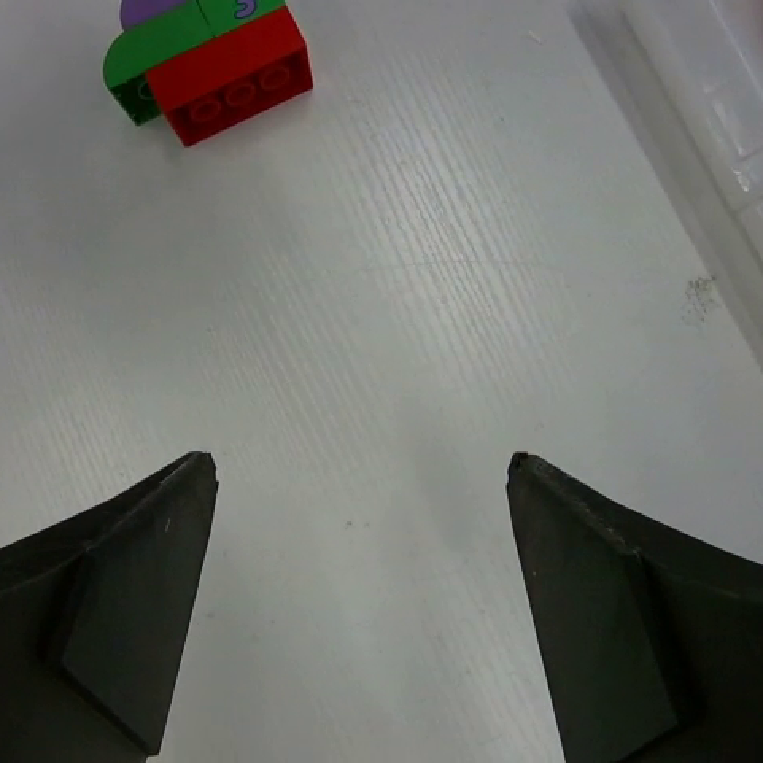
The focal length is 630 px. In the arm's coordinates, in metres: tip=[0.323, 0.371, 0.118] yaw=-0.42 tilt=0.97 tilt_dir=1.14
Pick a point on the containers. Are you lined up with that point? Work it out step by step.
Containers: pixel (744, 151)
Spot straight below the gripper: (363, 460)
Gap right in the image ≈ 0.144 m
Gap up in the image ≈ 0.114 m
Image right, in the arm's axes = (cos(yaw), sin(yaw)) = (cos(-0.42), sin(-0.42)) = (0.913, -0.408)
Image up, in the arm's axes = (-sin(yaw), cos(yaw)) = (0.408, 0.913)
Move = gap right * image right + gap up * image up = 0.144 * (0.913, -0.408) + 0.114 * (0.408, 0.913) = (0.178, 0.045) m
Target = tip + move = (0.323, 0.371) + (0.178, 0.045) = (0.501, 0.416) m
Distance to move = sqrt(0.178^2 + 0.045^2) = 0.184 m
Lined up (within 0.02 m)? 0.184 >= 0.02, so no
